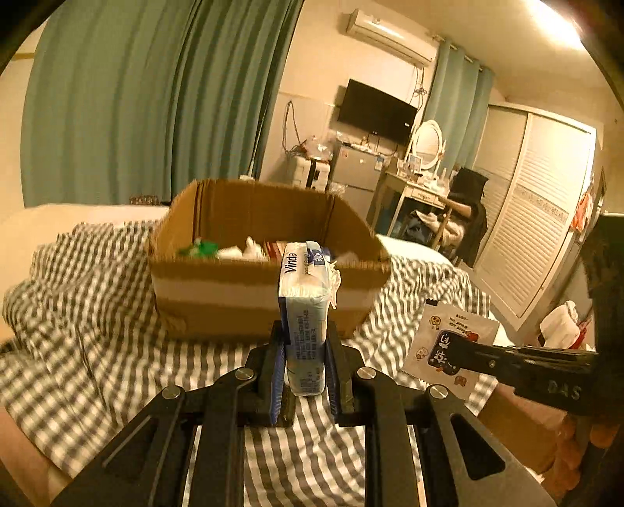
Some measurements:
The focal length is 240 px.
point (x=327, y=283) depth value:
0.10 m
point (x=282, y=98) depth value:
1.67 m
point (x=272, y=80) depth value:
1.57 m
point (x=344, y=354) depth value:
0.09 m
point (x=374, y=410) depth value:
0.06 m
point (x=300, y=168) depth value:
1.64 m
lens-to-point (x=330, y=75) distance:
1.58 m
Distance (point (x=282, y=98), point (x=374, y=410)):
2.19 m
